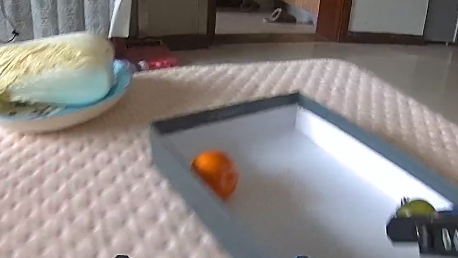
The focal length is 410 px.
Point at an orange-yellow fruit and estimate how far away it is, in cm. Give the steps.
Position in the image: (215, 167)
Endpoints: (201, 153), (235, 188)
Size in pixels = sqrt((235 - 201)^2 + (188 - 153)^2) = 49 px
True size ≈ 4.0 cm
Depth = focal length * true size / size in pixels = 410 * 4.0 / 49 = 33.5 cm
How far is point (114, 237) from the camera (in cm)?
29.3
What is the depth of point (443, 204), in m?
0.298
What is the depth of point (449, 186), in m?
0.292
